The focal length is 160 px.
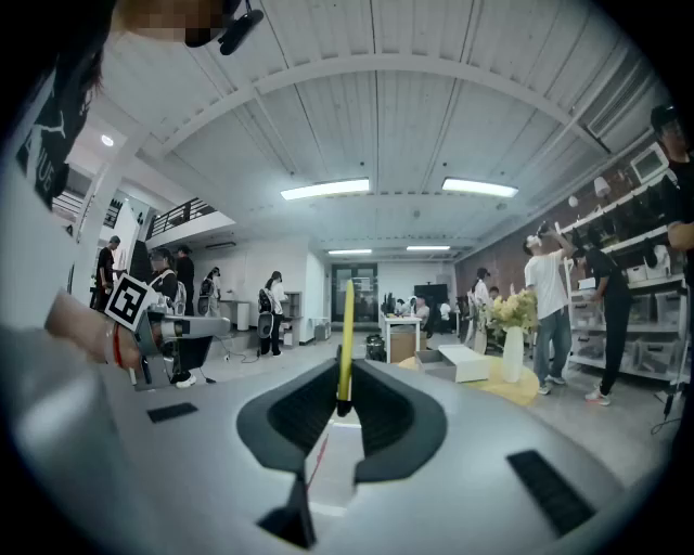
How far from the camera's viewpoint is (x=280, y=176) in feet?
7.446

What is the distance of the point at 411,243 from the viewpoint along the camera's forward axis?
15.621ft

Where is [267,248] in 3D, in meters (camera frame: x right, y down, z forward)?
(-2.393, -0.896, 4.433)

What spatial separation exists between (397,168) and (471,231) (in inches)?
132.88

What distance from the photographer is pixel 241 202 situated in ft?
9.283

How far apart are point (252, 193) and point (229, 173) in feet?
1.977

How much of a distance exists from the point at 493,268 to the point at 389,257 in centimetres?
322.0

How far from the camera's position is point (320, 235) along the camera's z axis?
467.4 centimetres

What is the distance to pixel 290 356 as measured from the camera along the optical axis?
305.0 cm

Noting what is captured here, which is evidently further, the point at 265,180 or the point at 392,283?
the point at 392,283

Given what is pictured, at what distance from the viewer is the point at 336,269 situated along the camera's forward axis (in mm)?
5688

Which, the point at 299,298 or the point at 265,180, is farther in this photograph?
the point at 299,298

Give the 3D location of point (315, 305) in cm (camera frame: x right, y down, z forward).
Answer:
(-101.4, 75.3, 471.1)

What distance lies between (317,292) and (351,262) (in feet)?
5.386

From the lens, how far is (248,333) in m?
3.456

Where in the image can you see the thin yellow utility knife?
[348,324]

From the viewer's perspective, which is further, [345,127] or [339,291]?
[339,291]

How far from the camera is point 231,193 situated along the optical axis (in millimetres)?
2518
